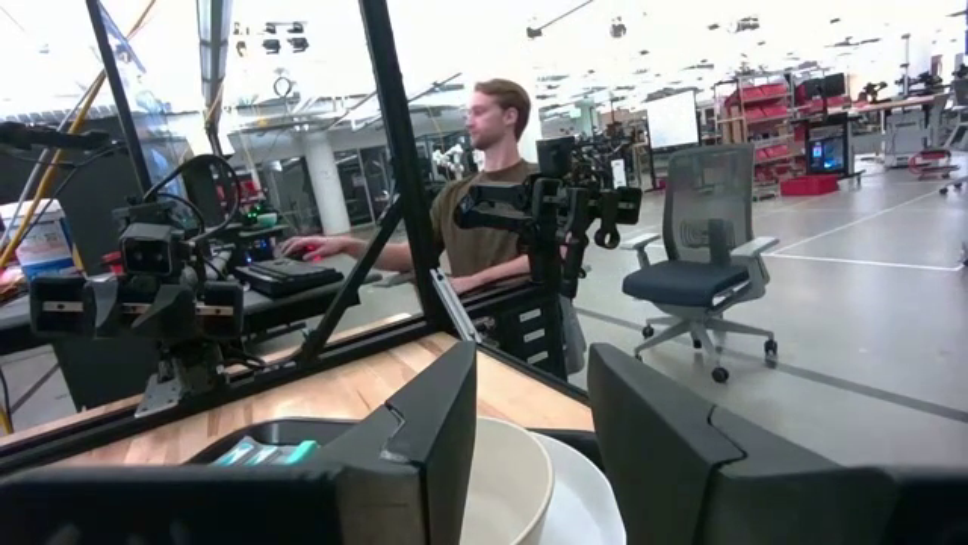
Query: Find: distance between gripper tips and the plate located at 583,523.
Result: 28.8 cm.
